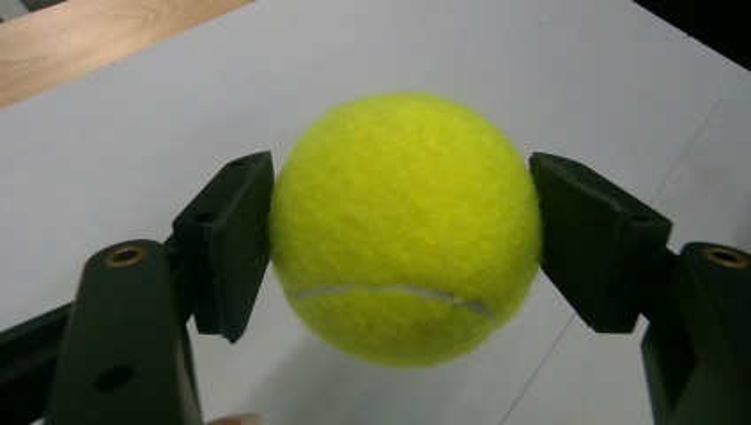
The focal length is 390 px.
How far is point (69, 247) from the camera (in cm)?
18.4
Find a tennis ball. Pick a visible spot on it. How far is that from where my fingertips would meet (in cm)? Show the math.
Where the fingertips would meet: at (392, 195), depth ≈ 10.8 cm
Tennis ball: at (404, 229), depth ≈ 7.0 cm
Forward = object depth − fingertip depth = 7.0 − 10.8 = -3.8 cm
Right of the fingertips ≈ 0.1 cm
Down from the fingertips ≈ 0.8 cm
Distance = √(forward² + right² + down²) = √((-3.8)² + 0.1² + 0.8²) = 3.9 cm
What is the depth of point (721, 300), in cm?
6.0
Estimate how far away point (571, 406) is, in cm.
18.3
